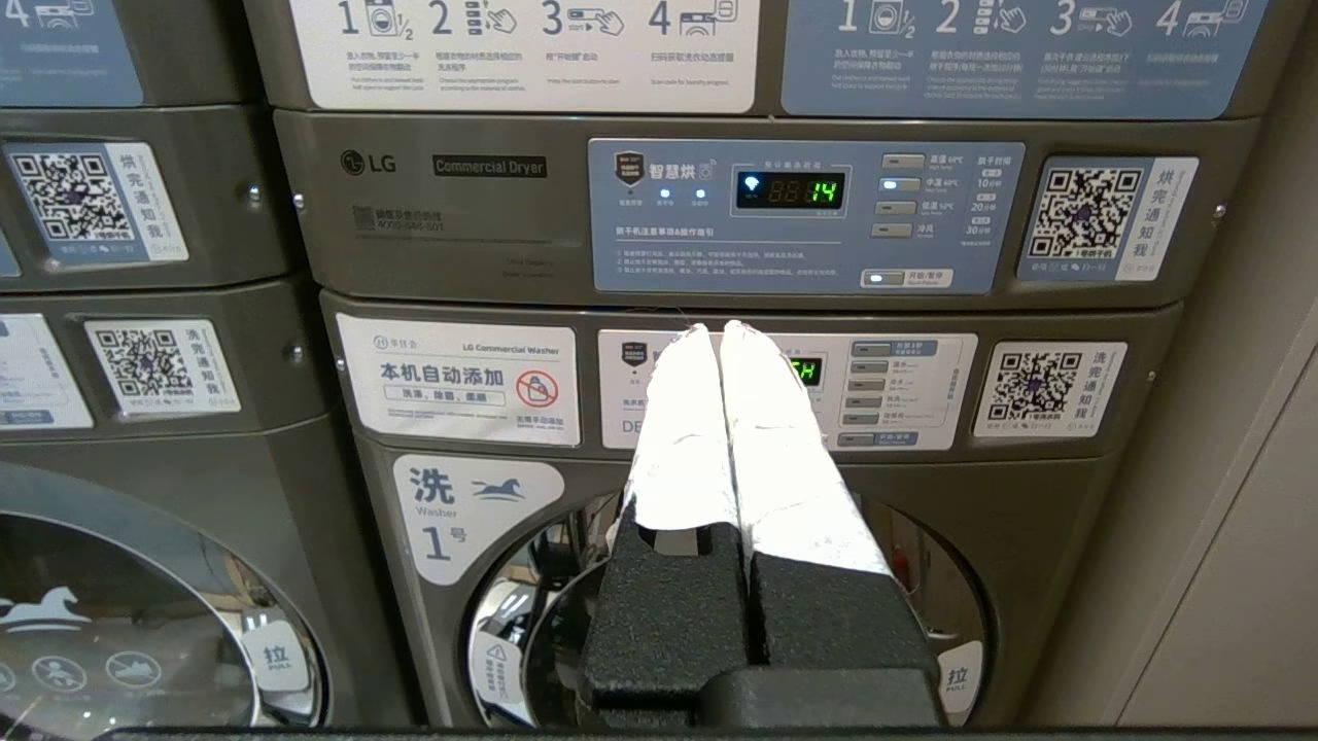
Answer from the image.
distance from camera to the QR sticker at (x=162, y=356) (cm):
53.0
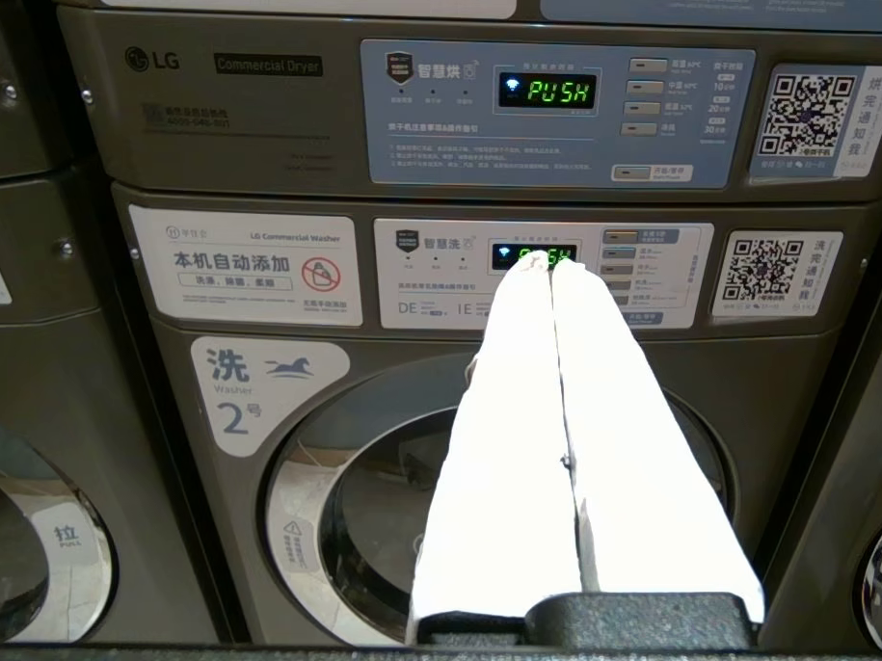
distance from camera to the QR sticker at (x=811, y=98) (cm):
47.1
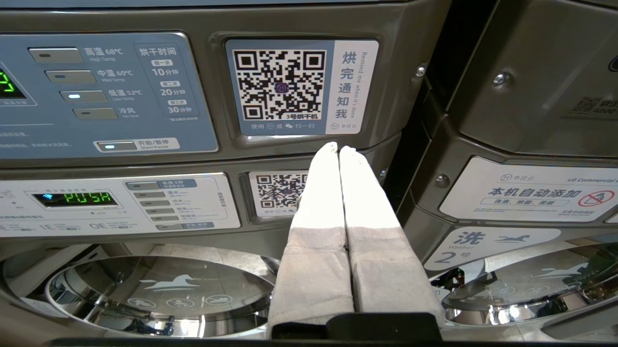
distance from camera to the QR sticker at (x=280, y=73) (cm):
21.9
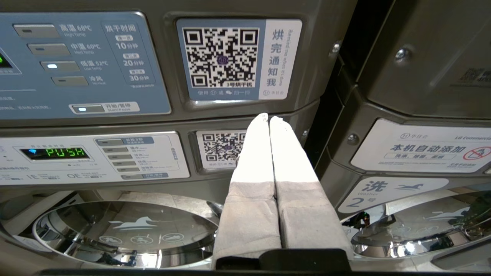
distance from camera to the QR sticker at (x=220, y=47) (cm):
21.1
